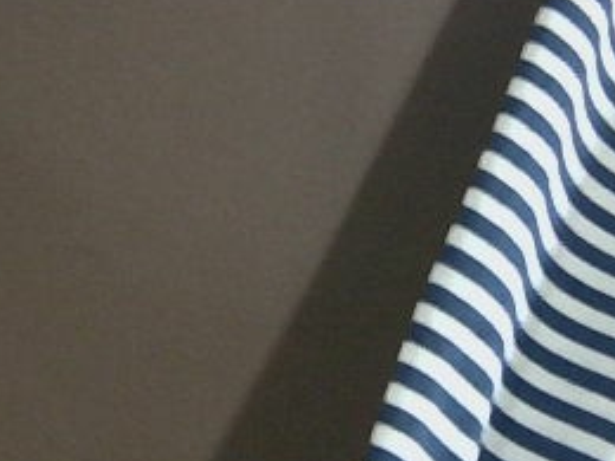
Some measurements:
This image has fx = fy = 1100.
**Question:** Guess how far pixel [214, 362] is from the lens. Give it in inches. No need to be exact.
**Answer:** 7 inches.

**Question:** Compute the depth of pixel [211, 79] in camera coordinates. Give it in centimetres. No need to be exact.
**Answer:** 19 centimetres.

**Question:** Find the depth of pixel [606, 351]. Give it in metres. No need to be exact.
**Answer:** 0.19 metres.

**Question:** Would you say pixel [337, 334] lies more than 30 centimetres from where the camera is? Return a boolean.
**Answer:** False

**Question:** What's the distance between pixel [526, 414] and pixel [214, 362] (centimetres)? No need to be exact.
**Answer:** 5 centimetres.

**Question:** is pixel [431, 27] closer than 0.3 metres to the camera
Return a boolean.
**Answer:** True

